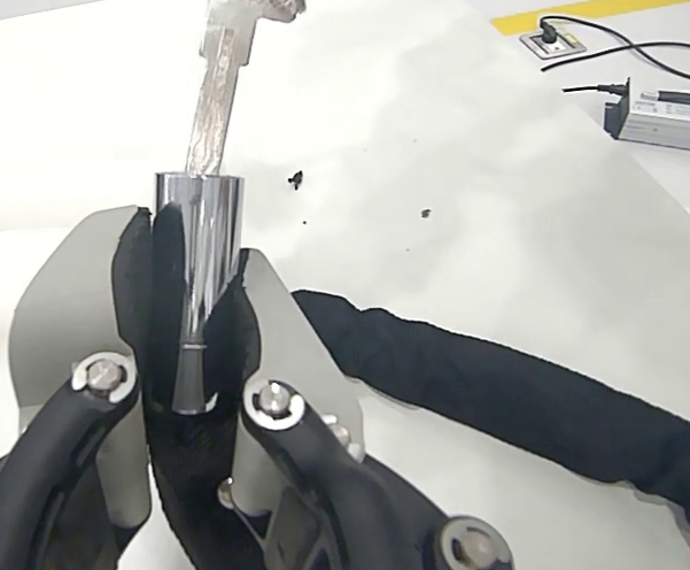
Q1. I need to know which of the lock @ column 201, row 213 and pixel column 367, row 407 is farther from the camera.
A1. I think pixel column 367, row 407.

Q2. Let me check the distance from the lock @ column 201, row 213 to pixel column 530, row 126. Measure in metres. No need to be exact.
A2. It comes to 0.31 m.

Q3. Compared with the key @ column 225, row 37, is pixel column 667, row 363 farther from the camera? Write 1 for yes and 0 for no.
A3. 1

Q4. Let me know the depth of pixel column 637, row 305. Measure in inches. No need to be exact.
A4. Approximately 11 in.

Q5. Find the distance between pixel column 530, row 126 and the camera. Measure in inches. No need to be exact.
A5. Close to 15 in.

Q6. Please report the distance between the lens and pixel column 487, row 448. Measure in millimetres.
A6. Pixel column 487, row 448 sits about 229 mm away.

